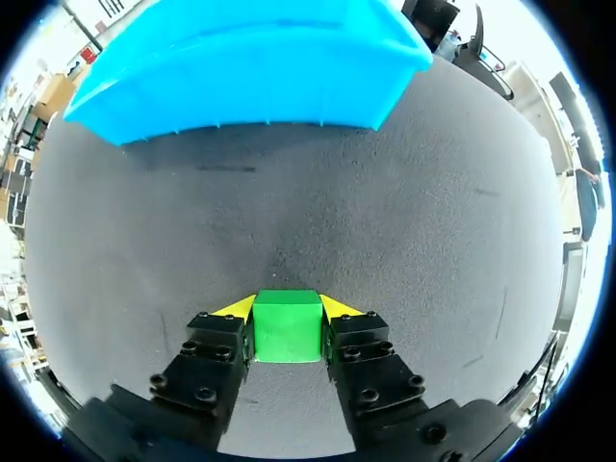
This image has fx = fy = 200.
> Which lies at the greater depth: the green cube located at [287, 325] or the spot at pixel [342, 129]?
the spot at pixel [342, 129]
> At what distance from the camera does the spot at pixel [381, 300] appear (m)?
~0.105m
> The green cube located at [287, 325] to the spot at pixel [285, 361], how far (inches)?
~0.7in
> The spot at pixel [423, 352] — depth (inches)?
~4.0in
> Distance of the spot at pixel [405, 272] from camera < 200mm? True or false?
true
